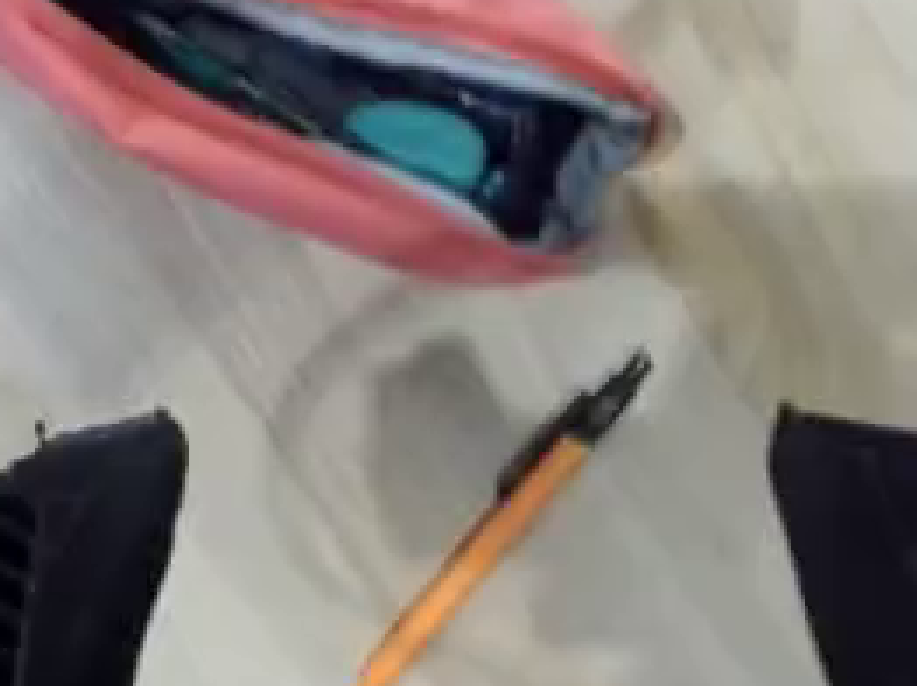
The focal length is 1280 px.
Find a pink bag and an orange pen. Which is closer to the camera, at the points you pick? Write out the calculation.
Pink bag: pixel (271, 29), depth ≈ 32.8 cm
Orange pen: pixel (561, 446), depth ≈ 39.9 cm
Depths: 32.8 < 39.9
Answer: pink bag
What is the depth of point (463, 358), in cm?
40.7
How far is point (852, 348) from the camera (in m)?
0.396
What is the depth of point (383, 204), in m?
0.319
